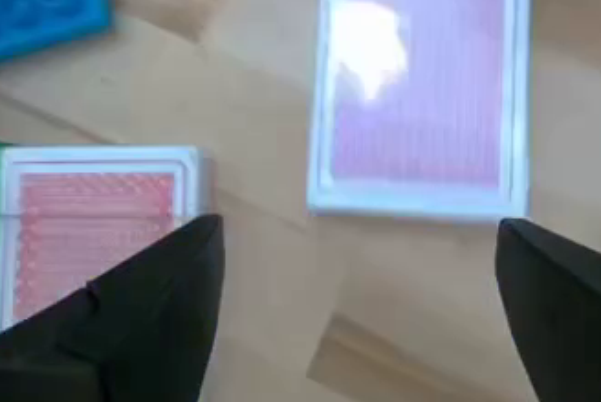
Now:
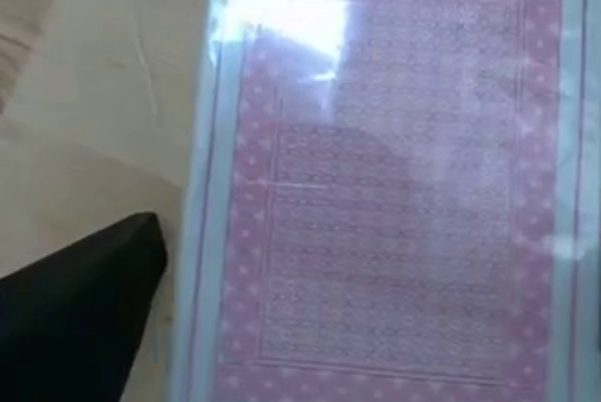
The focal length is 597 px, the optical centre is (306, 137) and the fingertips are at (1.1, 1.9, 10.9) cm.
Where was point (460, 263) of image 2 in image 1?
[455, 117]
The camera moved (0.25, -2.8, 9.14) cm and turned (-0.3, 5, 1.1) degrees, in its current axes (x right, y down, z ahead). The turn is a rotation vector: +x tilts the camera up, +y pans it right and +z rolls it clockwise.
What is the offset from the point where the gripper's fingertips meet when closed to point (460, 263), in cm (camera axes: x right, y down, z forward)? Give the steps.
In image 1: (455, 117)
Lens distortion: small
Without the rotation = (455, 117) rotated by (0.3, -5, -1.1) degrees = (400, 112)
Shift in y = 112 - 263 = -151 px
Pixels from centre = 112 - 137 = -25 px
Depth = (focal length × move down - pixels from centre × move ahead) / shift = (597 × (-2.8) - (-25) × 9.14) / (-151) = (-1671.6 - (-228.5)) / (-151) = -1443.1 / (-151) = 9.6 cm
Right of the camera = (x - centre x) × depth / focal length = (460 - 306) × 9.6 / 597 = 2.5 cm
Down from the camera = (y - centre y) × depth / focal length = (263 - 137) × 9.6 / 597 = 2.0 cm
From the fingertips = (right, down, depth) - fingertips = (2.5, 2.0, 9.6) - (1.1, 1.9, 10.9) = (1.4, 0.1, -1.3) cm
Would closing now pinch that exact spot? yes
